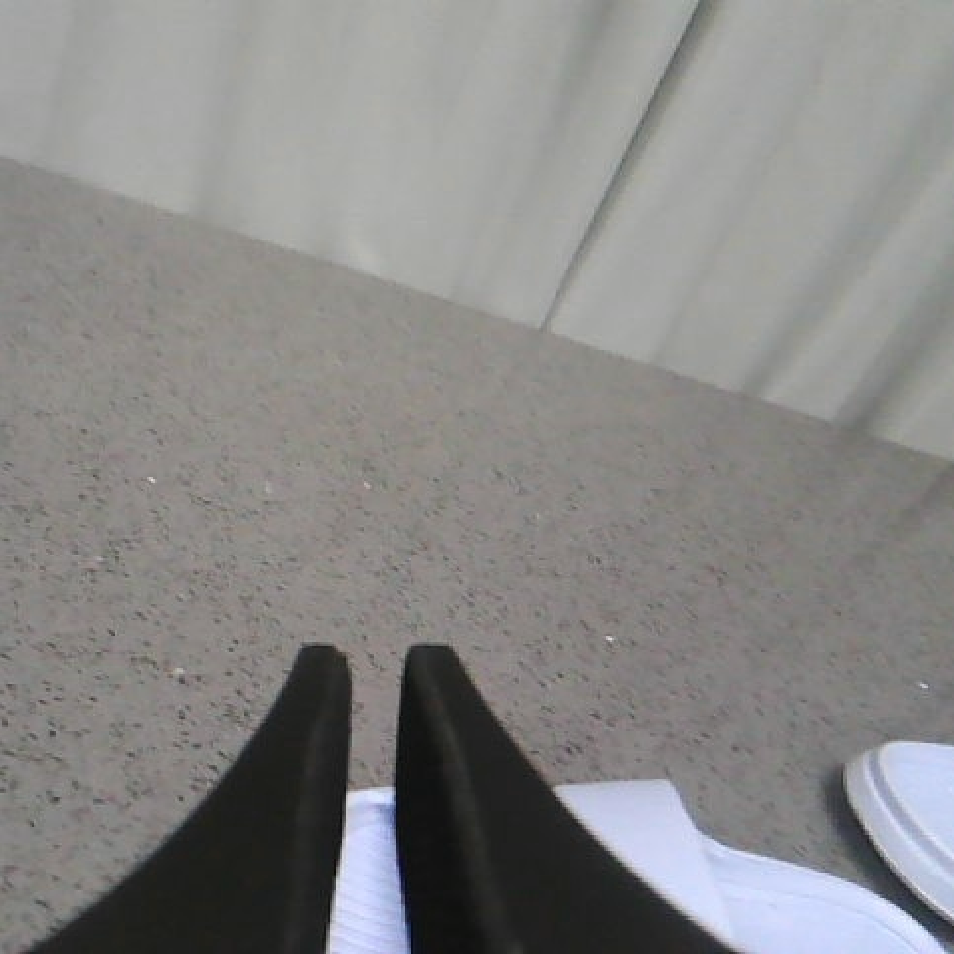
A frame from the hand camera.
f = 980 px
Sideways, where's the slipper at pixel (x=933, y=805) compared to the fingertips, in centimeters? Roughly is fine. Right: 21 cm.
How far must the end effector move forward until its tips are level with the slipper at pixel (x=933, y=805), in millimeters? 203 mm.
